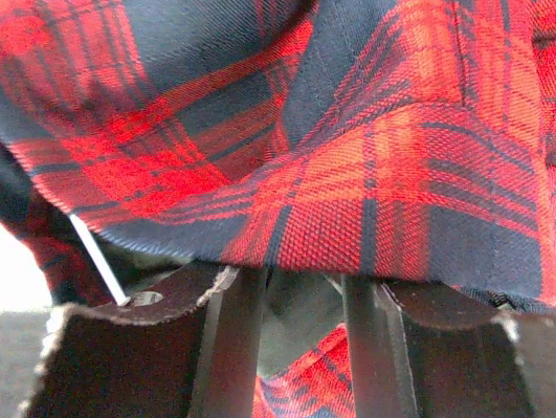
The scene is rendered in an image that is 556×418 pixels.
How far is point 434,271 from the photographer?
91mm

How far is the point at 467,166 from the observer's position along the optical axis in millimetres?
103

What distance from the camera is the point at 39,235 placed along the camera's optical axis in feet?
0.740

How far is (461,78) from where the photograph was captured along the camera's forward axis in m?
0.108

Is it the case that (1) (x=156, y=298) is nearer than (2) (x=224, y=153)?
Yes

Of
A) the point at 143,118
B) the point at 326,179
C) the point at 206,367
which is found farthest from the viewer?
the point at 143,118

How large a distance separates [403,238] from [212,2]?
101mm

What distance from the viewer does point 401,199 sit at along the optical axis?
98mm

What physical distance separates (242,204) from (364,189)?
0.036 meters

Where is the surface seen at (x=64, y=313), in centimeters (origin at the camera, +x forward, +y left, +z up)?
(4.1, 2.1, -1.0)

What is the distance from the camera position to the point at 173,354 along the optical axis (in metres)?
0.061

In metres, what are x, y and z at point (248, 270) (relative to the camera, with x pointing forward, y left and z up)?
(0.103, 0.007, -0.015)

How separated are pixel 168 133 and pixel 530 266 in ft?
0.423

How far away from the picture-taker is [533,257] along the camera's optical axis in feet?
0.331

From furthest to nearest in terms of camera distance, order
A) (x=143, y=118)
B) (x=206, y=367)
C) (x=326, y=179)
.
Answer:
(x=143, y=118)
(x=326, y=179)
(x=206, y=367)

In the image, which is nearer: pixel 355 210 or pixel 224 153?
pixel 355 210

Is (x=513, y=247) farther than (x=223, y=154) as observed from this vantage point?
No

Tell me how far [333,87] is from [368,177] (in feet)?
0.166

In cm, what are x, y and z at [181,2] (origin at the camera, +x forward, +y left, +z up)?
(13.5, 3.2, 6.8)

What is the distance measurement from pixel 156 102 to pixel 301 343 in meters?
0.103

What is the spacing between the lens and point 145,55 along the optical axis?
0.461 feet

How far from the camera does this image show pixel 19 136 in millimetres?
131

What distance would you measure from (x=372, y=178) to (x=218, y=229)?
44mm
